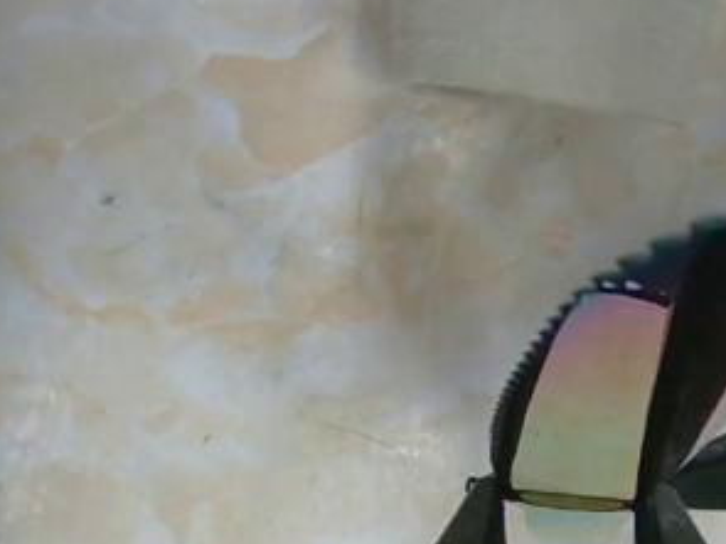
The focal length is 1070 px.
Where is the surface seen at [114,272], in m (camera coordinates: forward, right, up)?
(0.252, -0.053, -0.001)

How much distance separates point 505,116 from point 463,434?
8.5 cm

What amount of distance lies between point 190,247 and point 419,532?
0.10m

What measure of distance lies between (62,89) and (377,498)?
12.5 centimetres

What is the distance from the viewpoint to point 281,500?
27.7cm

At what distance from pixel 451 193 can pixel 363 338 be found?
0.04 metres

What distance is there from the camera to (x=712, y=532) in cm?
32.7

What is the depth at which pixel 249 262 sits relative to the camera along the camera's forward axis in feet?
0.85

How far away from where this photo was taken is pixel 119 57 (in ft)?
0.80

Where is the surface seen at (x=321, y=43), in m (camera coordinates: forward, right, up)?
(0.254, -0.008, 0.051)

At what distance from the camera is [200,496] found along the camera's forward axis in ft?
0.89

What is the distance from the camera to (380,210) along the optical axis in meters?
0.27

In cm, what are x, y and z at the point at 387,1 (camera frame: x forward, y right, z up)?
(25.6, 0.7, 6.2)

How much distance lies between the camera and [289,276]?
0.26 m

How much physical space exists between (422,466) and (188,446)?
62 mm

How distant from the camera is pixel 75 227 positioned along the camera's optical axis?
24.8 centimetres

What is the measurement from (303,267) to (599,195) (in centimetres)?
8.2

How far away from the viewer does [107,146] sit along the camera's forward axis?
246mm
